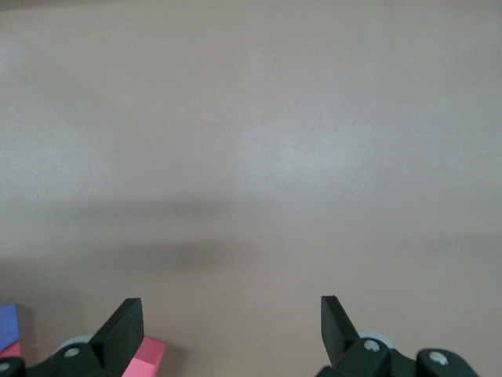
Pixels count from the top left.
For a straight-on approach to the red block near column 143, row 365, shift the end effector 150 mm left and 234 mm down.
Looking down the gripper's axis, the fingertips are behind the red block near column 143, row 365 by 261 mm.
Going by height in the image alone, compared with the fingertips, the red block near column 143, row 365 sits lower.
